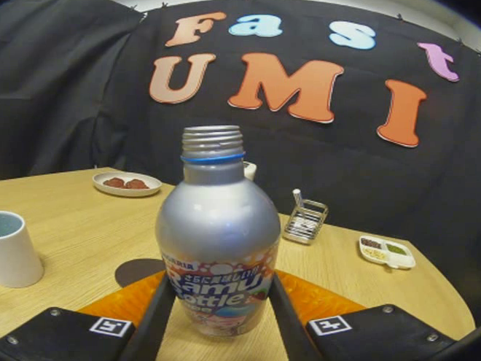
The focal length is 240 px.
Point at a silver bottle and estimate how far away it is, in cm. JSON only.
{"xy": [217, 225], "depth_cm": 9.8}
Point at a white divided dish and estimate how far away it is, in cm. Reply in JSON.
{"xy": [386, 252], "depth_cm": 47.1}
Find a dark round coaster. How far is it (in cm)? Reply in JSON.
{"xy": [132, 271], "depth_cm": 28.7}
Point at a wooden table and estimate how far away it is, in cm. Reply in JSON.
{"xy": [78, 241], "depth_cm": 33.0}
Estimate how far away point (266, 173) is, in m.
0.823
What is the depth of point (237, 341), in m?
0.198
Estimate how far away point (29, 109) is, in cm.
63.2
